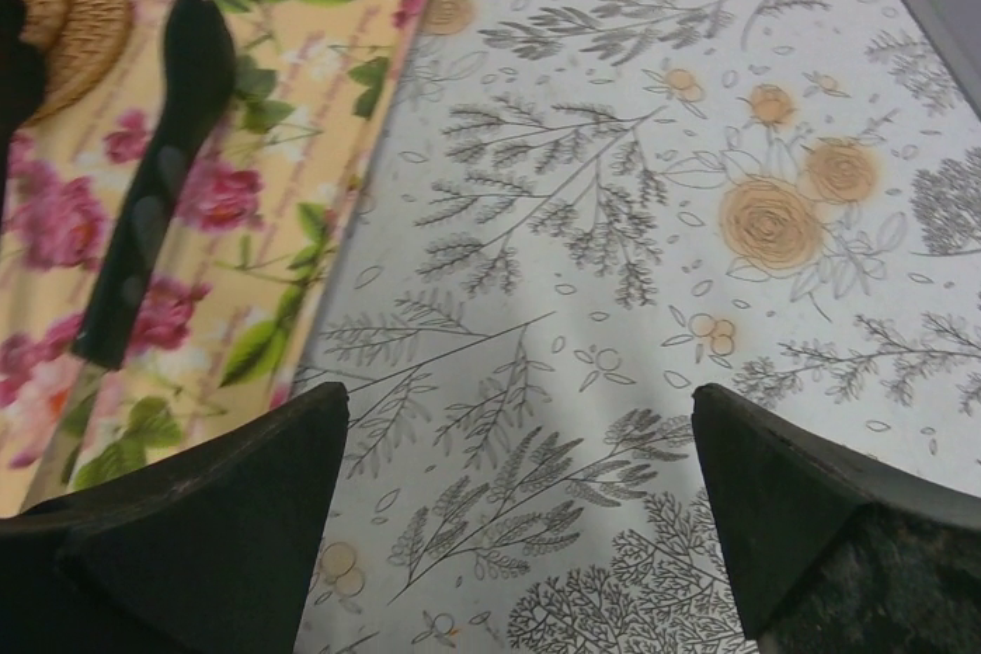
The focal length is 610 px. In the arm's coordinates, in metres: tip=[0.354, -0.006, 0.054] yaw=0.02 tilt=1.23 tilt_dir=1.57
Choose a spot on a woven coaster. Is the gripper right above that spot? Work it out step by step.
Woven coaster: at (80, 37)
Where the gripper would land: (510, 435)
Error right in the picture ≈ -0.159 m
Error up in the picture ≈ 0.141 m
Picture right, in the arm's axes = (cos(yaw), sin(yaw)) = (cos(0.02), sin(0.02)) = (1.000, 0.020)
Picture up, in the arm's axes = (-sin(yaw), cos(yaw)) = (-0.020, 1.000)
Move = error right × picture right + error up × picture up = -0.159 × (1.000, 0.020) + 0.141 × (-0.020, 1.000) = (-0.162, 0.138) m
Target = tip + move = (0.354, -0.006) + (-0.162, 0.138) = (0.192, 0.132) m
Length of the move = √((-0.162)² + 0.138²) = 0.213 m
Lined up (within 0.02 m)? 0.213 ≥ 0.02, so no
